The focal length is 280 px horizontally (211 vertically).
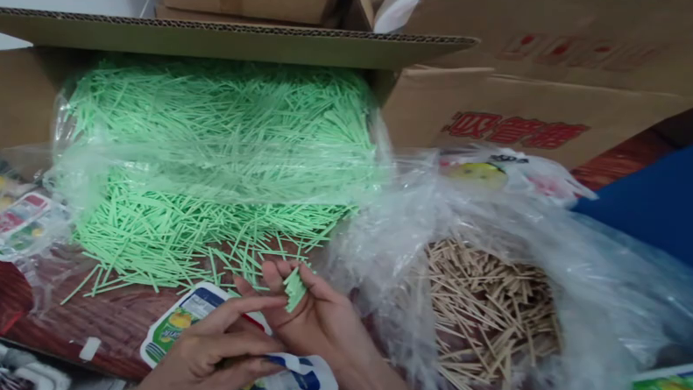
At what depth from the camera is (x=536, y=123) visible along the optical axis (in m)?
0.67

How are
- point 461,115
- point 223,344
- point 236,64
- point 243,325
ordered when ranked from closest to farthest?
point 223,344 < point 243,325 < point 236,64 < point 461,115

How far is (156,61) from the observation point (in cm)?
39.2

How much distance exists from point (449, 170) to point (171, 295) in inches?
23.09

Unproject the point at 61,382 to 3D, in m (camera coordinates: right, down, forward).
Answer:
(-0.396, 0.368, 0.286)

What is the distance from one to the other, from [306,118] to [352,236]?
0.27 meters

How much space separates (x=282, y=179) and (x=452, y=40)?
0.26 m

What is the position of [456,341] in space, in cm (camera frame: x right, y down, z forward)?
(13.6, 26.2, 44.9)

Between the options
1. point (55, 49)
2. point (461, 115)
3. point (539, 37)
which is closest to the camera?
point (55, 49)

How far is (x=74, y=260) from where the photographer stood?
0.29m

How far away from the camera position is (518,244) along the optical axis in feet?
1.79

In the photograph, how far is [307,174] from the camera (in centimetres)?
42.3

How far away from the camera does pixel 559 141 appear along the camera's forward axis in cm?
71.7

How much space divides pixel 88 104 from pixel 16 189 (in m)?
0.26

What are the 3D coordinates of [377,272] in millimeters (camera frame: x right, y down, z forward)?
(37, 141, 421)

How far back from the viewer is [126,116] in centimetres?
35.3

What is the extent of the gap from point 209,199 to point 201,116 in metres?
0.18

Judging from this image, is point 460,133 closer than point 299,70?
No

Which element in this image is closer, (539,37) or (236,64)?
(236,64)

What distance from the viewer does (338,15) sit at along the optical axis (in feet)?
2.28

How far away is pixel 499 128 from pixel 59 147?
0.80 meters

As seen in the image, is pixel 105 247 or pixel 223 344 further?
pixel 105 247

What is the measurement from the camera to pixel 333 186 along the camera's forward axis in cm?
44.1
